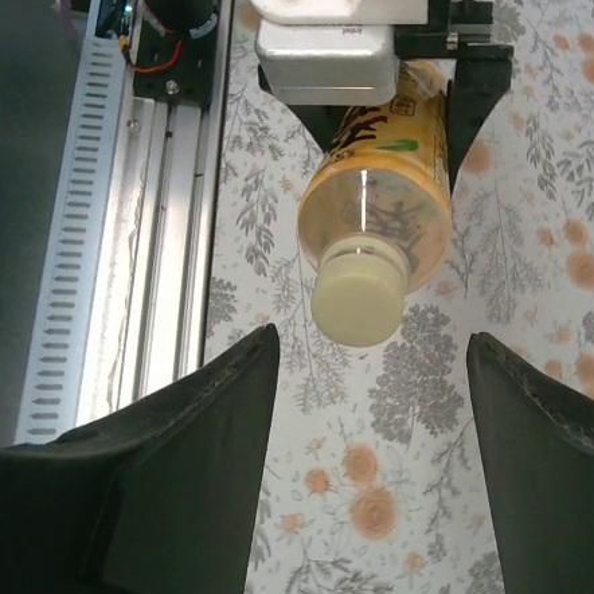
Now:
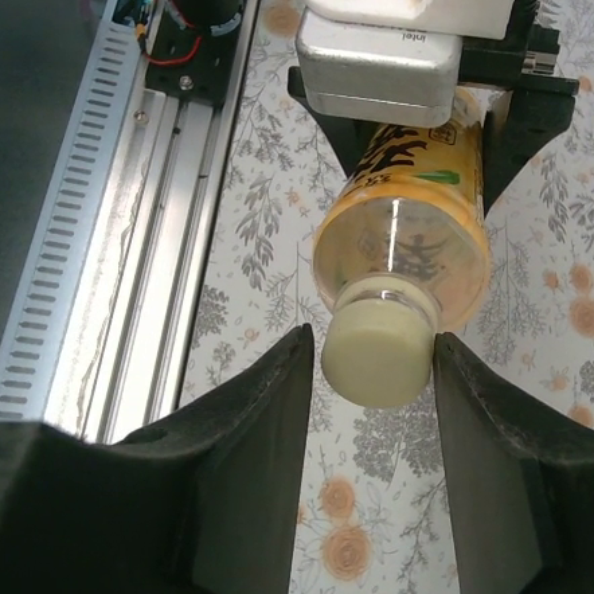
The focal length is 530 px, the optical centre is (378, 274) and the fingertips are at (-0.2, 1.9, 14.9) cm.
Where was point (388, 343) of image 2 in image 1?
[363, 287]
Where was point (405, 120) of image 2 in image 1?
[358, 101]
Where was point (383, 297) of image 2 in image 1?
[358, 252]
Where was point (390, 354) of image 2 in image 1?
[366, 294]
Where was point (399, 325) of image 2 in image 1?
[372, 272]
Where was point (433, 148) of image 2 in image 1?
[393, 121]
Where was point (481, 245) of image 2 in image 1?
[440, 201]
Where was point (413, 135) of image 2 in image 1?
[375, 111]
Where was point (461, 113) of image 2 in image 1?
[422, 85]
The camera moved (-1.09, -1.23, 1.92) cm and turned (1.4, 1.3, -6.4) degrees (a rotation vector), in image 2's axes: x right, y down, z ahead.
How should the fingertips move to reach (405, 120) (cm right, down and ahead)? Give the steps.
Match in image 1: (358, 101)
Lens distortion: small
Without the rotation = (358, 101) rotated by (-1.4, -1.3, 6.4) degrees = (365, 113)
Shift in x = 365 − 405 = -40 px
Pixels from centre = 365 − 378 = -13 px
Depth = (focal length × move right − pixels from centre × move ahead) / shift = (530 × (-1.09) − (-13) × 1.92) / (-40) = (-577.7 − (-24.96)) / (-40) = -552.74 / (-40) = 13.8 cm
Right of the camera = (x − centre x) × depth / focal length = (405 − 378) × 13.8 / 530 = 0.7 cm
Down from the camera = (y − centre y) × depth / focal length = (120 − 274) × 13.8 / 530 = -4.0 cm
Offset = (right, down, depth) − fingertips = (0.7, -4.0, 13.8) − (-0.2, 1.9, 14.9) = (0.9, -5.9, -1.1) cm
Between the fingers? no
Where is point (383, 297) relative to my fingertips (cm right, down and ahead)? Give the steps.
Match in image 1: (358, 252)
Lens distortion: small
Without the rotation = (358, 252) rotated by (-1.4, -1.3, 6.4) degrees = (348, 262)
Shift in x = 348 − 383 = -35 px
Pixels from centre = 348 − 378 = -30 px
Depth = (focal length × move right − pixels from centre × move ahead) / shift = (530 × (-1.09) − (-30) × 1.92) / (-35) = (-577.7 − (-57.6)) / (-35) = -520.1 / (-35) = 14.9 cm
Right of the camera = (x − centre x) × depth / focal length = (383 − 378) × 14.9 / 530 = 0.1 cm
Down from the camera = (y − centre y) × depth / focal length = (297 − 274) × 14.9 / 530 = 0.6 cm
Offset = (right, down, depth) − fingertips = (0.1, 0.6, 14.9) − (-0.2, 1.9, 14.9) = (0.3, -1.3, 0.0) cm
Between the fingers? maybe
